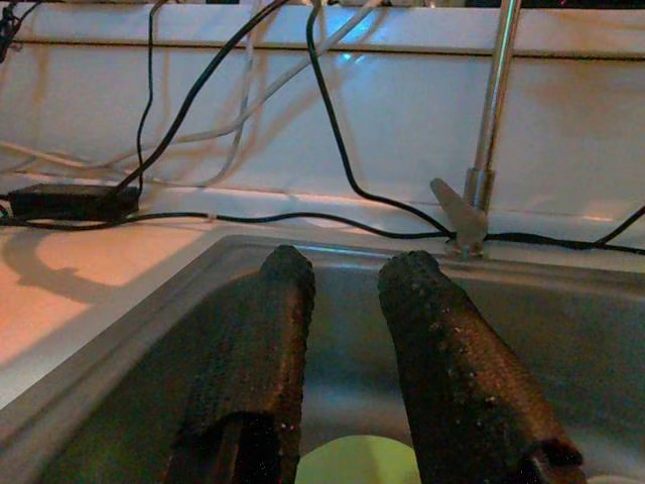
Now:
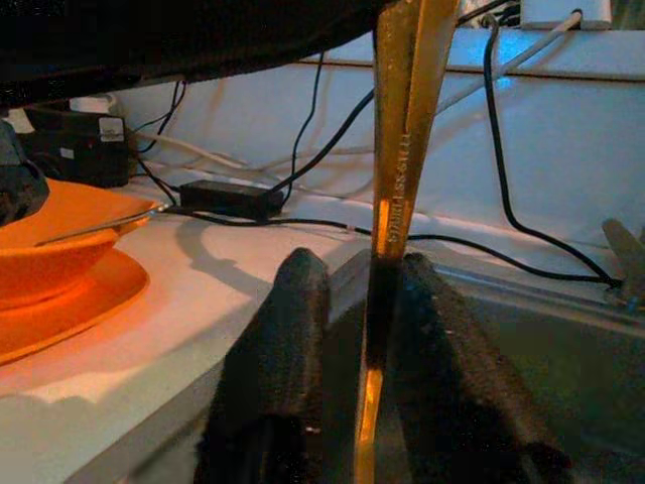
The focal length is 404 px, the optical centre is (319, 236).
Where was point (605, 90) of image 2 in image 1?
[420, 62]
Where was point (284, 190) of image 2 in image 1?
[135, 185]
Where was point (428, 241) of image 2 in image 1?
[292, 219]
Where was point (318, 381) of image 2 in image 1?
on the gripper
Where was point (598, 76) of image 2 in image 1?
[412, 49]
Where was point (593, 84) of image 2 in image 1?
[410, 56]
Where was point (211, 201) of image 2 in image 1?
[51, 206]
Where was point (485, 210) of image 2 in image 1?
[336, 183]
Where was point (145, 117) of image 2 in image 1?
out of view
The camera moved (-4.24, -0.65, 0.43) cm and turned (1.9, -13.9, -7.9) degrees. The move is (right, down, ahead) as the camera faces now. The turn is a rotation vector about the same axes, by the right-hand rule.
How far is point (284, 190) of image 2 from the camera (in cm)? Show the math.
In image 1: (135, 185)
Lens distortion: small
With the camera's turn undone = (135, 185) rotated by (-1.9, 13.9, 7.9) degrees = (251, 185)
Disparity in x = 251 - 284 = -33 px
Pixels from centre = 251 - 319 = -68 px
Depth = (focal length * move right - pixels from centre * move ahead) / disparity = (404 * (-4.24) - (-68) * 0.43) / (-33) = (-1712.96 - (-29.24)) / (-33) = -1683.72 / (-33) = 51.0 cm
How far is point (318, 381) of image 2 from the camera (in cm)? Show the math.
In image 1: it moves with the camera, so can't triangulate
Depth ≈ 6.1 cm
